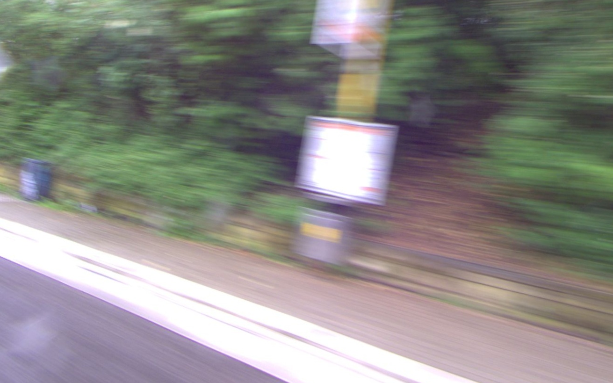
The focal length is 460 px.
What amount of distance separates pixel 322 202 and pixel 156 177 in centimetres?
329

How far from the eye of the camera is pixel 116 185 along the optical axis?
8.10 m

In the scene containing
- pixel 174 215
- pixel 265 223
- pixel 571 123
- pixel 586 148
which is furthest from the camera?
pixel 174 215

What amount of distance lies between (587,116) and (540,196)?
5.26ft

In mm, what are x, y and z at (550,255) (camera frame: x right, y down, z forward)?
(2667, 669, 4973)

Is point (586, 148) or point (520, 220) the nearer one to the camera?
point (586, 148)

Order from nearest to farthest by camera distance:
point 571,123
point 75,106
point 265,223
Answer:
point 571,123 → point 265,223 → point 75,106

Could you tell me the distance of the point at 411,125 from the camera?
8291 millimetres

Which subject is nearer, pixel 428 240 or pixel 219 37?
pixel 428 240

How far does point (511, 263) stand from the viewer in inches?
198

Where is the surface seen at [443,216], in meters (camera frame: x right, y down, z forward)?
(1.81, 0.32, 6.01)

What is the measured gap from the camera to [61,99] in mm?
10001

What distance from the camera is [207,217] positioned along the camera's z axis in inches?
270

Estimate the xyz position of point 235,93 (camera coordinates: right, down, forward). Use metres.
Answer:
(-1.23, -1.63, 7.99)

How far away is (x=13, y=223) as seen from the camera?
22.3 feet

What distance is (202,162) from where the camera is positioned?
7729 millimetres

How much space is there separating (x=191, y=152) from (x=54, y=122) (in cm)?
382

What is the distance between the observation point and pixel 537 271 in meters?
4.79

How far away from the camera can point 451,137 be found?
24.4 feet

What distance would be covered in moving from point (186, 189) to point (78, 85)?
498 cm

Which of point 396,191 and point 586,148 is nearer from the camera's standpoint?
point 586,148

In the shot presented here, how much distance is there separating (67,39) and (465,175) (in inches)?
292

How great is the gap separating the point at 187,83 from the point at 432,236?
512 cm
